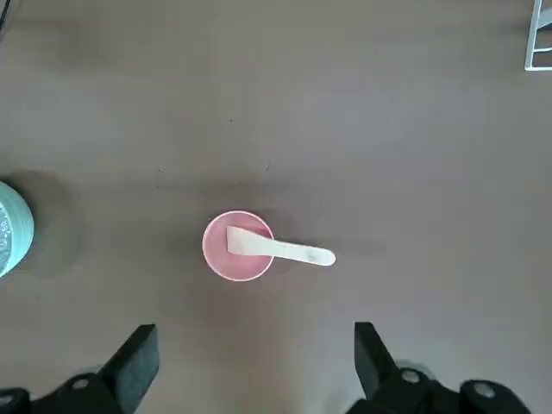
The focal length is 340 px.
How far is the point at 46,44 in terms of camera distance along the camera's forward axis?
56.1 cm

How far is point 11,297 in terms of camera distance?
0.657 meters

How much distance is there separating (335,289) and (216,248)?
22.7 centimetres

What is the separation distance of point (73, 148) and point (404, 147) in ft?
1.885

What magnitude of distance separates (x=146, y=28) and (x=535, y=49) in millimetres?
610

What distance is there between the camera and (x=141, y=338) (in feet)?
0.411

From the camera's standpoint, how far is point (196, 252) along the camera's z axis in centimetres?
61.2

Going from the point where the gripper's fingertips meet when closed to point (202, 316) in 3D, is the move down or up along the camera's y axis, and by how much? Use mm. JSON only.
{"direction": "down", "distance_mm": 151}

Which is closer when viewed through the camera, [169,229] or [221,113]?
[221,113]

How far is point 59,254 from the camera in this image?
0.632 m

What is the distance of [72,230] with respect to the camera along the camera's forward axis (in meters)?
0.621

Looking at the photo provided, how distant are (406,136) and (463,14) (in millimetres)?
197

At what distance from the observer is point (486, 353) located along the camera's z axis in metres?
0.610

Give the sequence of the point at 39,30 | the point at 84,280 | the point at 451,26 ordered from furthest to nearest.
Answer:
the point at 84,280 > the point at 39,30 > the point at 451,26

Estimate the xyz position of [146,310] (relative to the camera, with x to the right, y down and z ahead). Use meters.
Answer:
(-0.253, 0.196, 0.642)

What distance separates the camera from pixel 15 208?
0.541 metres

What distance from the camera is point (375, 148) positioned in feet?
1.822

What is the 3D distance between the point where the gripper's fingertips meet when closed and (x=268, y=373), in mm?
561

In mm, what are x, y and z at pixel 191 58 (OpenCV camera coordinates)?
(-142, -248, 549)

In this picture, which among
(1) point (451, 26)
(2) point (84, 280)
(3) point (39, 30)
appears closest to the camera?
(1) point (451, 26)

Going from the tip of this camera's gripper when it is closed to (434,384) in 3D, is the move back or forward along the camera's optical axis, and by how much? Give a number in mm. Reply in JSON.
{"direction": "back", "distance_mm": 59}

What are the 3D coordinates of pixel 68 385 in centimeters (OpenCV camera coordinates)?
(-5.9, 5.0, 9.4)

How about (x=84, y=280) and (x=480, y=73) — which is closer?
(x=480, y=73)

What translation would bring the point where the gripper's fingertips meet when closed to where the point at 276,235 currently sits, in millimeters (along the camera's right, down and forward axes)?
(7, -6, 441)

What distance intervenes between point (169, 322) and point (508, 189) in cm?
65.1

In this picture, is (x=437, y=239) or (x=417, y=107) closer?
(x=417, y=107)

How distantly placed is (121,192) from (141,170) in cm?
5.7
